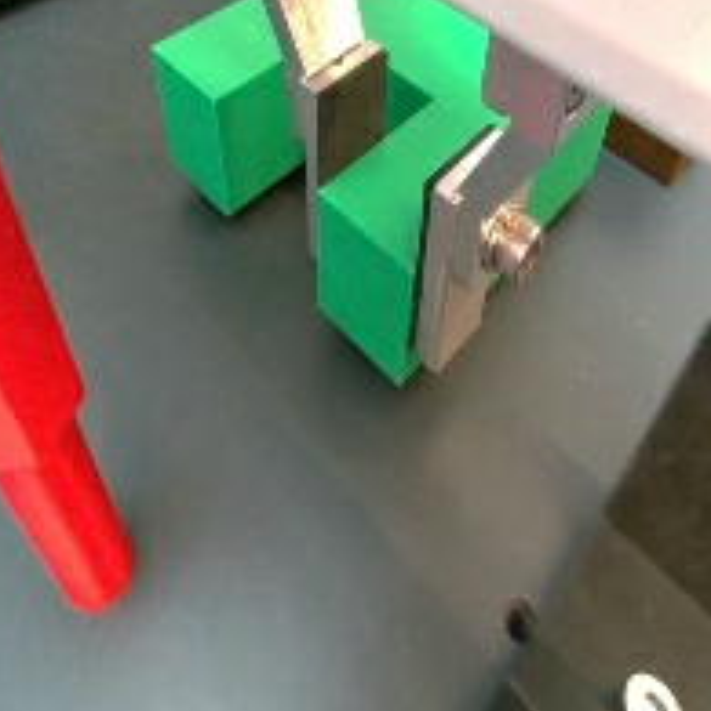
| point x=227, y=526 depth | 13.2 centimetres |
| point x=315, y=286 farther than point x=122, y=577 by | 5.2 centimetres |
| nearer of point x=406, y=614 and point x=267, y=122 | Point x=406, y=614 |
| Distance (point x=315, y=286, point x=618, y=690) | 11.1 centimetres |
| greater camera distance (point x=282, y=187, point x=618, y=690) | Point x=282, y=187 |
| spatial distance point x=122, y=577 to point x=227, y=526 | 2.4 centimetres |
